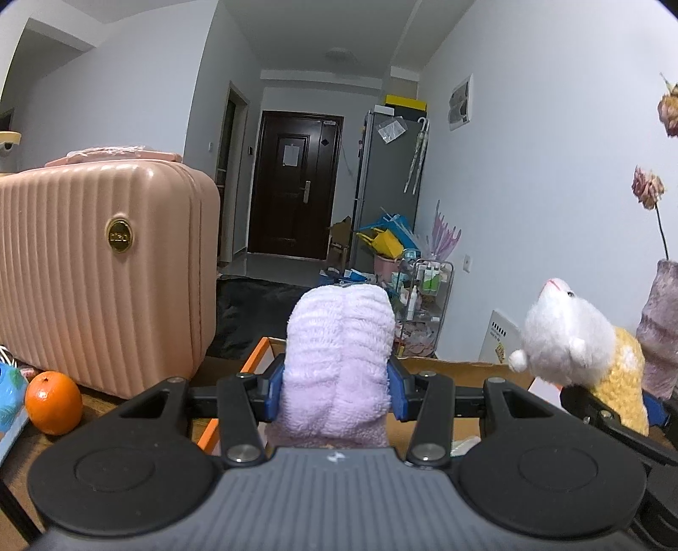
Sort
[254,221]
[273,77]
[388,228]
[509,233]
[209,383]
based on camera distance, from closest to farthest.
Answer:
[209,383] < [509,233] < [388,228] < [273,77] < [254,221]

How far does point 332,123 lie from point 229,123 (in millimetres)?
1505

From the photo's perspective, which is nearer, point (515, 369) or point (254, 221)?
point (515, 369)

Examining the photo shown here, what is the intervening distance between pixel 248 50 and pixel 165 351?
154.42 inches

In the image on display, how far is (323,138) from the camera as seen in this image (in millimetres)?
4145

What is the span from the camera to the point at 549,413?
71mm

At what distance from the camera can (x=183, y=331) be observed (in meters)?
0.26

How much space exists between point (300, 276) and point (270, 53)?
2.83 meters

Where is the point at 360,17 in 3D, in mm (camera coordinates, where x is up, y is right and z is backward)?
(2389, 210, -2096)

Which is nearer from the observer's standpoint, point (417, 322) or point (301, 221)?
point (417, 322)

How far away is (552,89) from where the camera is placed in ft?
2.71

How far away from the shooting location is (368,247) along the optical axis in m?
2.73

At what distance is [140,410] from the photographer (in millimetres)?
75

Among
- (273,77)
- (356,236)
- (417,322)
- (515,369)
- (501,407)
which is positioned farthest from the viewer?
(273,77)

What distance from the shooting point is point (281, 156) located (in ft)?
13.78

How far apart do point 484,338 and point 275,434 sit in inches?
55.16

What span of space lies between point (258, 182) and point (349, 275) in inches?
94.64

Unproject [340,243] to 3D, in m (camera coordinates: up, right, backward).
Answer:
(0.486, 0.032, -3.917)

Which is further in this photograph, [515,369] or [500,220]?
[500,220]

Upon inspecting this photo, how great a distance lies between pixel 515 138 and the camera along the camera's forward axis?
114.7 cm

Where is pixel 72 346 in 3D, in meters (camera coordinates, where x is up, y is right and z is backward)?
(-0.062, -0.261, -0.226)

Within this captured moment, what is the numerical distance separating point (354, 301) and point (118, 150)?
29.8 centimetres

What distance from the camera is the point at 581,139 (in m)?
0.73
